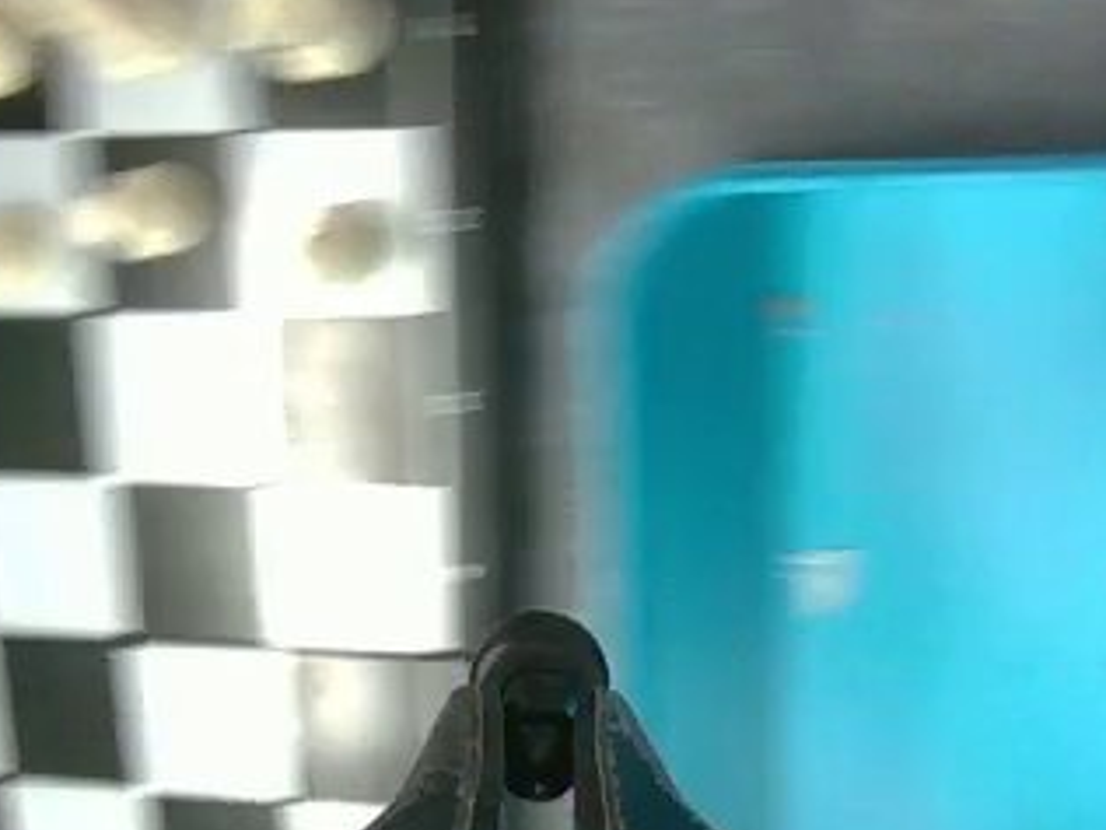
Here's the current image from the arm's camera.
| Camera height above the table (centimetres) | 25.1 |
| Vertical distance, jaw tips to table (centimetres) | 11.5 |
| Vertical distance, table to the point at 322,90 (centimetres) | 1.7 |
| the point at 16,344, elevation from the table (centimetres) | 1.7 |
